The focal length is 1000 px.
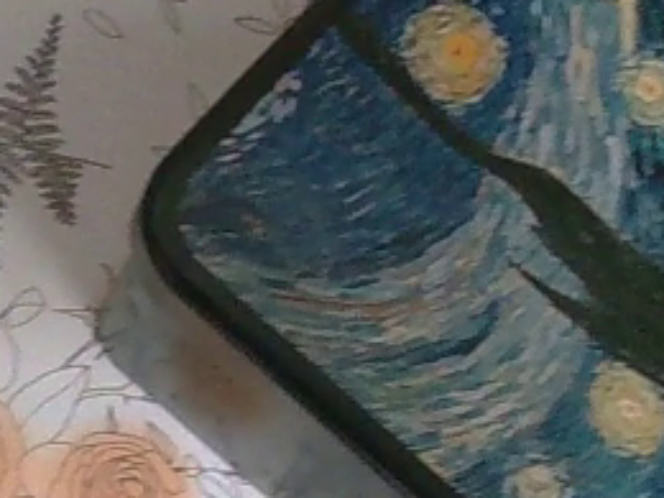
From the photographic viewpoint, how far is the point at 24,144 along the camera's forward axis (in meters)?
0.224

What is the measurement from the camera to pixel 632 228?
0.548ft

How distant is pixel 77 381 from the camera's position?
214mm

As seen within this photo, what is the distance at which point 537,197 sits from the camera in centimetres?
16.3

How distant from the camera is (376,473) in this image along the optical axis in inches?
5.65

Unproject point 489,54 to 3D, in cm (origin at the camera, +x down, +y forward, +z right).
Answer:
(-3.1, 16.6, 2.5)

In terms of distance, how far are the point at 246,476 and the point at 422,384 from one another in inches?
3.30

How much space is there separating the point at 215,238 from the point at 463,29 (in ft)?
0.181

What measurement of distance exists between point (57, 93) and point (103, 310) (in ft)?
0.169

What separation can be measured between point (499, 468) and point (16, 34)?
15.1cm

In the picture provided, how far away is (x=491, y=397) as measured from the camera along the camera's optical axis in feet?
0.495

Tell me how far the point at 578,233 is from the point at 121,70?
12.1cm

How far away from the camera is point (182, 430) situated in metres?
0.218

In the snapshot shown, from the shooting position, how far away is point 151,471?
0.702ft

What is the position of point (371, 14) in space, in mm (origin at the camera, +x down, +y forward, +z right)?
(-36, 161, 6)

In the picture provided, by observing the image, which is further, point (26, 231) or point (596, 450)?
point (26, 231)

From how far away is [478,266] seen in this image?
0.156 meters

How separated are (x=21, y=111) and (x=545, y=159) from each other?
4.79 inches

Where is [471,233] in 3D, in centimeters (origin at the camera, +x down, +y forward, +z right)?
(-0.2, 15.7, 2.1)
